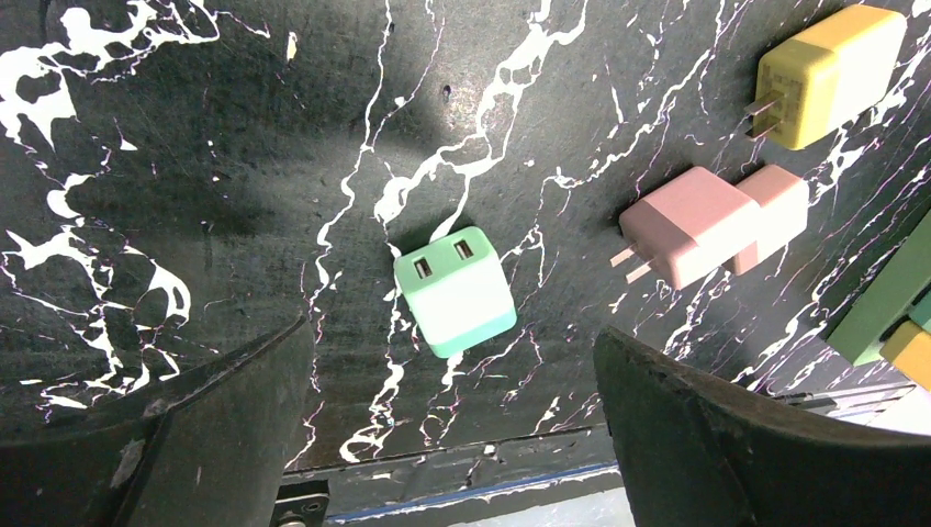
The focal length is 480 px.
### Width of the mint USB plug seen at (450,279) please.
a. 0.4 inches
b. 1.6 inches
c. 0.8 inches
b

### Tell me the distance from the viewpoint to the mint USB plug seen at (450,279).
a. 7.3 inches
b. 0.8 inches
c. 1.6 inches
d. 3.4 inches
a

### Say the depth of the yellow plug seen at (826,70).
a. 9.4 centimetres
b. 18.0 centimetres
b

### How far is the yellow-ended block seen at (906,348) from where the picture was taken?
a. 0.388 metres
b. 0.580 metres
a

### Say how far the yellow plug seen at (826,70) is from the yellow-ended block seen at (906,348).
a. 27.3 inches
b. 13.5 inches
b

